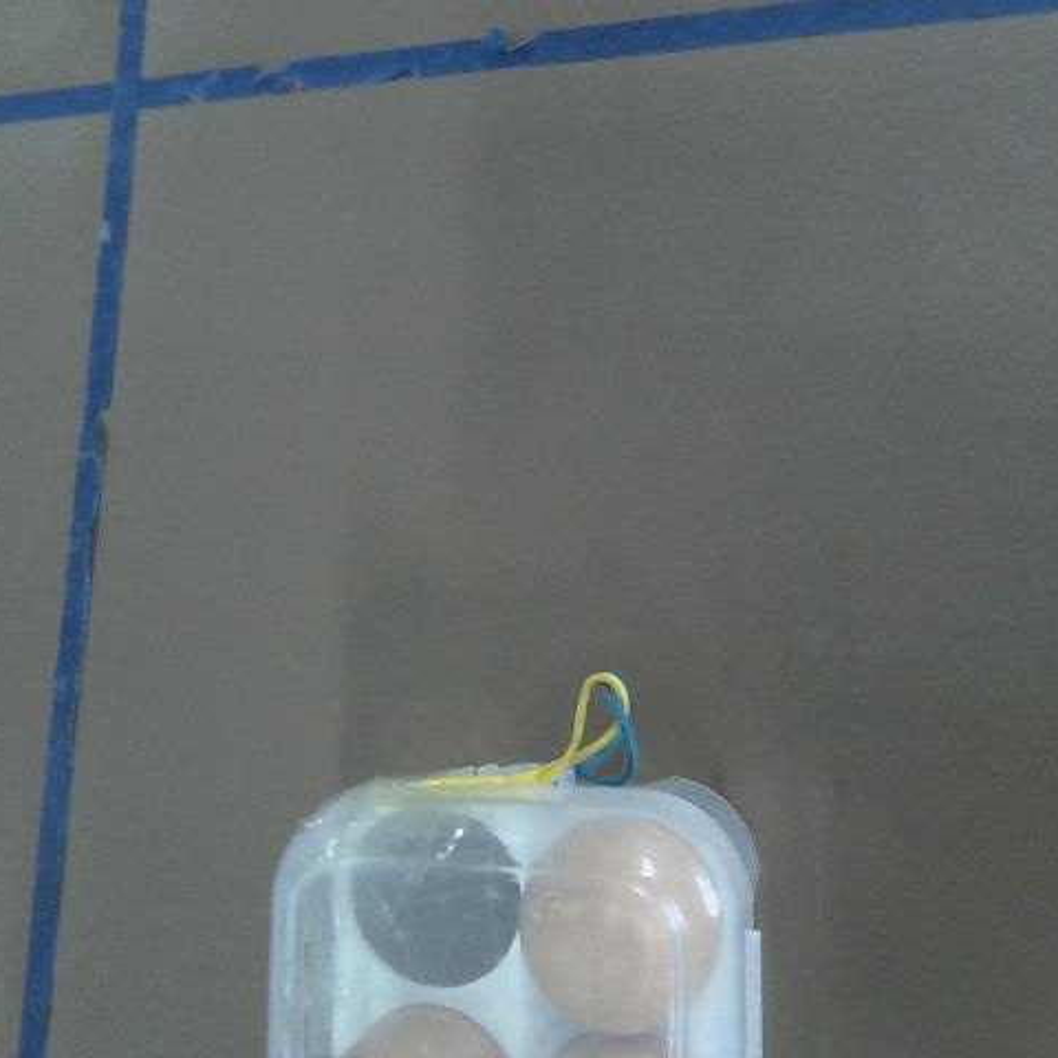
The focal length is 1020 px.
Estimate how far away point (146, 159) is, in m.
0.322
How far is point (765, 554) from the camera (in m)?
0.257
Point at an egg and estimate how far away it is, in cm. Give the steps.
Position in the image: (622, 920)
Opposite edges: (549, 995), (694, 850)
Size in the image = √((694 - 549)² + (995 - 850)²) = 205 px
Actual size ≈ 4.3 cm
Distance = focal length × actual size / size in the image = 1020 × 4.3 / 205 = 21.4 cm
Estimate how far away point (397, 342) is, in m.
0.291
